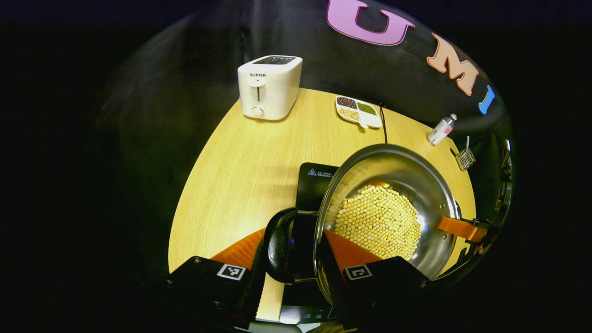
From the viewpoint of this photo, the spot at pixel (365, 154) is 16.1 cm away.
The spot at pixel (184, 175) sits 32.9 cm from the camera.
The segment joining the spot at pixel (298, 128) and the spot at pixel (184, 175) has a length of 34.1 cm.
